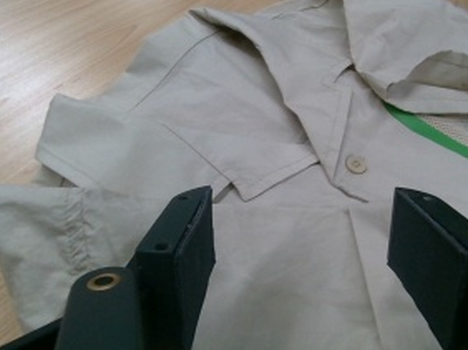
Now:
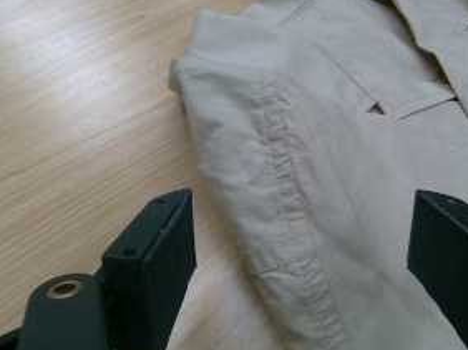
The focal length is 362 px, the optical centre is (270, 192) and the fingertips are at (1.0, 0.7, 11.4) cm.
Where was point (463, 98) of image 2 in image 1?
[325, 162]
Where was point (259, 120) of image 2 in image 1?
[65, 248]
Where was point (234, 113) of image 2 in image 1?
[39, 243]
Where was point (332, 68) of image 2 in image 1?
[184, 150]
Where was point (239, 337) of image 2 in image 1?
out of view
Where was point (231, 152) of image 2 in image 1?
[34, 289]
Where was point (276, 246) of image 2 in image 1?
out of view
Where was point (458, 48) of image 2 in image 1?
[325, 104]
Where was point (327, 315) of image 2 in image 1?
out of view
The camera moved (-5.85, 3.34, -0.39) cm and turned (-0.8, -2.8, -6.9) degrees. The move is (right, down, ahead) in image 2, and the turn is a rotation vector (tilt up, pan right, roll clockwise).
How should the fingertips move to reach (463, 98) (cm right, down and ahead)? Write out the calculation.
In image 1: (325, 162)
Lens distortion: small
Without the rotation = (325, 162) rotated by (0.8, 2.8, 6.9) degrees = (347, 165)
Disparity in x = 347 − 463 = -116 px
Pixels from centre = 347 − 270 = 77 px
Depth = (focal length × move right − pixels from centre × move ahead) / disparity = (362 × (-5.85) − 77 × (-0.39)) / (-116) = (-2117.7 − (-30.03)) / (-116) = -2087.67 / (-116) = 18.0 cm
Right of the camera = (x − centre x) × depth / focal length = (463 − 270) × 18.0 / 362 = 9.6 cm
Down from the camera = (y − centre y) × depth / focal length = (98 − 192) × 18.0 / 362 = -4.7 cm
Offset = (right, down, depth) − fingertips = (9.6, -4.7, 18.0) − (1.0, 0.7, 11.4) = (8.6, -5.4, 6.6) cm
Would the fingertips close on that exact spot? no
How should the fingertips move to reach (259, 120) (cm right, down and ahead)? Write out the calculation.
In image 1: (65, 248)
Lens distortion: small
Without the rotation = (65, 248) rotated by (0.8, 2.8, 6.9) degrees = (83, 218)
Disparity in x = 83 − 259 = -176 px
Pixels from centre = 83 − 270 = -187 px
Depth = (focal length × move right − pixels from centre × move ahead) / disparity = (362 × (-5.85) − (-187) × (-0.39)) / (-176) = (-2117.7 − 72.93) / (-176) = -2190.63 / (-176) = 12.4 cm
Right of the camera = (x − centre x) × depth / focal length = (259 − 270) × 12.4 / 362 = -0.4 cm
Down from the camera = (y − centre y) × depth / focal length = (120 − 192) × 12.4 / 362 = -2.5 cm
Offset = (right, down, depth) − fingertips = (-0.4, -2.5, 12.4) − (1.0, 0.7, 11.4) = (-1.4, -3.2, 1.0) cm
Would the fingertips close on that exact spot? no
